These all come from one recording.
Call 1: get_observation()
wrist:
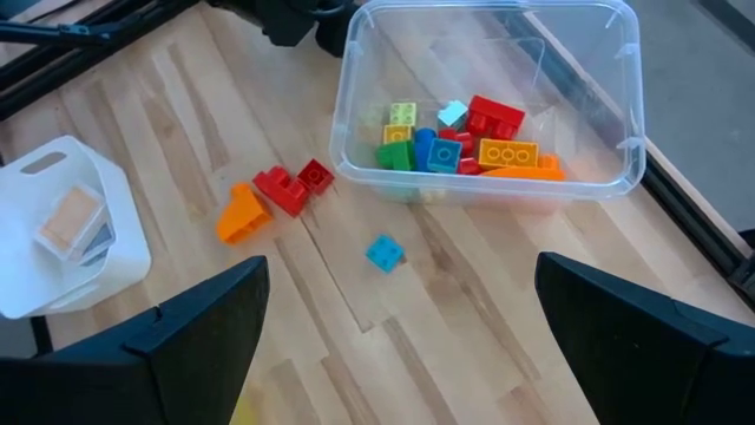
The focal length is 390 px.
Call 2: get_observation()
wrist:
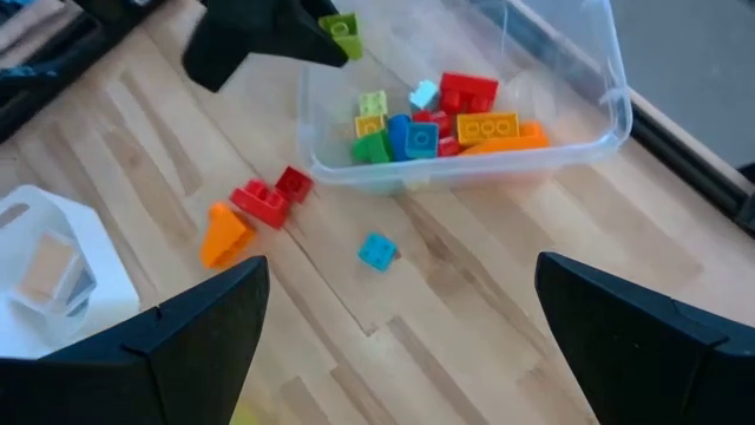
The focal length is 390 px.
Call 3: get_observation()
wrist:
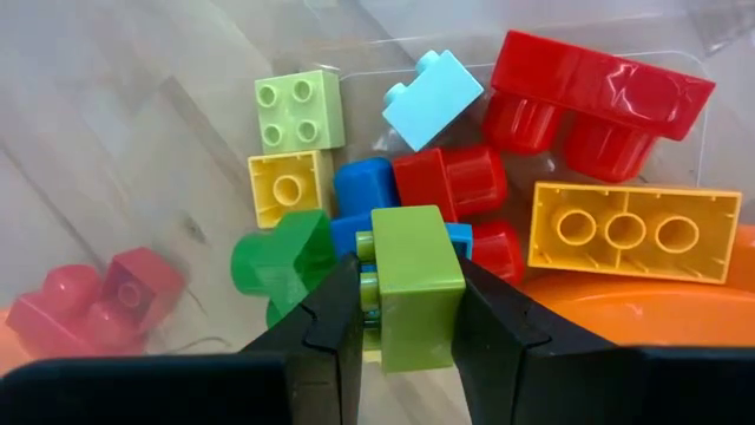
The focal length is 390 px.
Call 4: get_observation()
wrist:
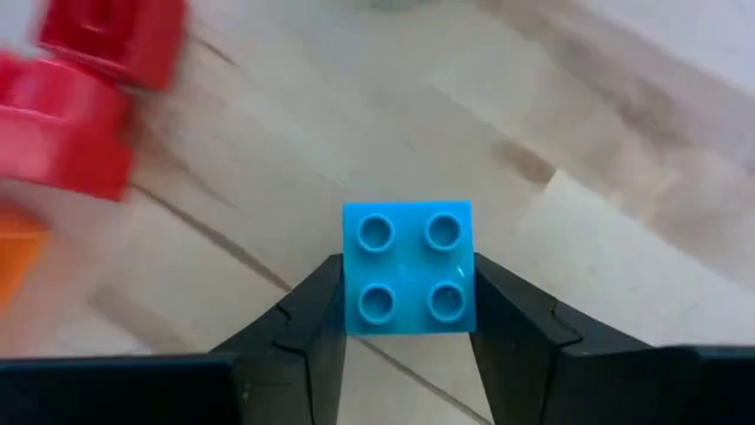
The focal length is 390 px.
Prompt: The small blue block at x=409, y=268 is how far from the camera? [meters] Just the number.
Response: 0.09

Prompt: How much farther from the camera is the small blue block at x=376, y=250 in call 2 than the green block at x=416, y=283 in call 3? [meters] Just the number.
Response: 0.33

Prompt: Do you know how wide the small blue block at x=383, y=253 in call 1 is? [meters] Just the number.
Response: 0.04

